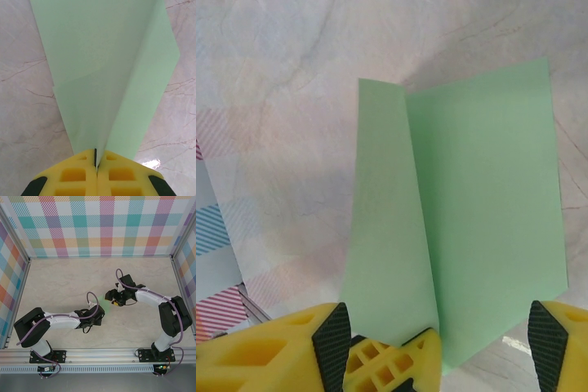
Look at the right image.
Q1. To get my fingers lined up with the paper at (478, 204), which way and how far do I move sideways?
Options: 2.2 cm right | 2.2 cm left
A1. 2.2 cm right

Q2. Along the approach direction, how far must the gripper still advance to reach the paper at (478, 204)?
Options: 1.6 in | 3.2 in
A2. 3.2 in

